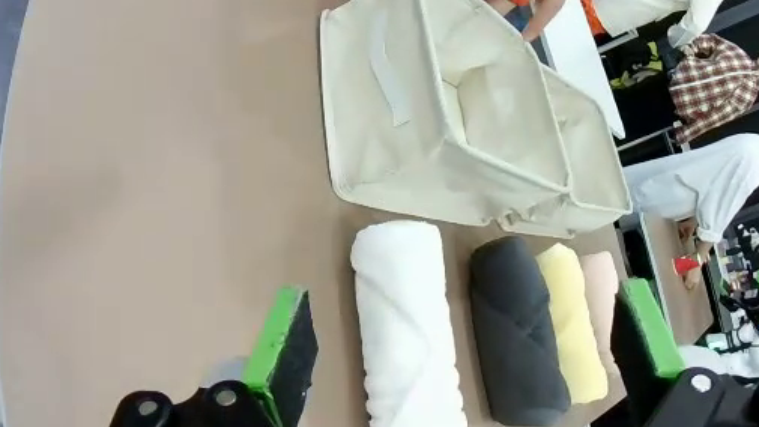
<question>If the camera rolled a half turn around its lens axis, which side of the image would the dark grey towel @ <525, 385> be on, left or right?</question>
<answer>Left.</answer>
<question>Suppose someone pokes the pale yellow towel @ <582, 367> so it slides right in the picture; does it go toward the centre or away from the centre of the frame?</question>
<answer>Away from the centre.</answer>
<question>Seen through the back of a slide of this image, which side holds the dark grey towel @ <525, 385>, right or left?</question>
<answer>Left.</answer>
